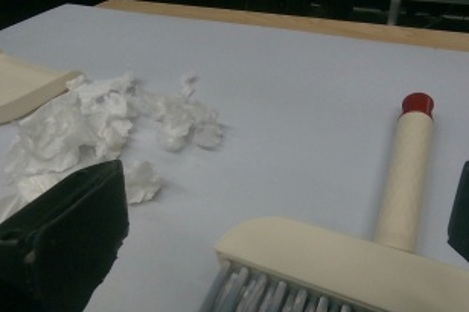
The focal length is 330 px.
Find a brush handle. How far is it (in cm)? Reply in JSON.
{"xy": [396, 232], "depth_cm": 16.6}
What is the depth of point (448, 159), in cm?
22.0
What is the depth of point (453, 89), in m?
0.281
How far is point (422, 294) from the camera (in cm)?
13.6
